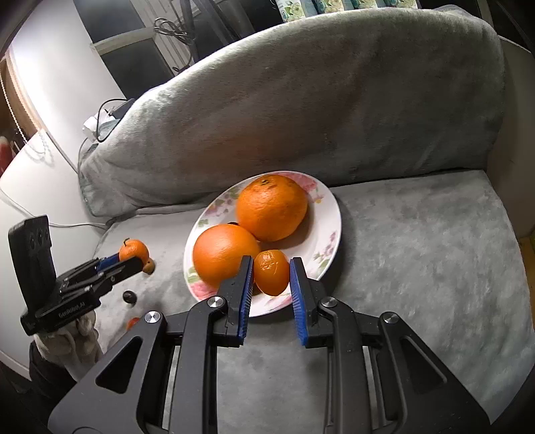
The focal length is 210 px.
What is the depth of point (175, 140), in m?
0.223
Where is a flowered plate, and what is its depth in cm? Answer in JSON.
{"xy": [314, 241], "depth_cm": 18.8}
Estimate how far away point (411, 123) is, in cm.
15.6
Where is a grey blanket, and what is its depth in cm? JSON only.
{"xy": [348, 97], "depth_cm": 16.0}
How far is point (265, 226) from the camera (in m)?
0.187
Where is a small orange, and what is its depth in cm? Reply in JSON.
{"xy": [272, 267], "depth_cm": 11.6}
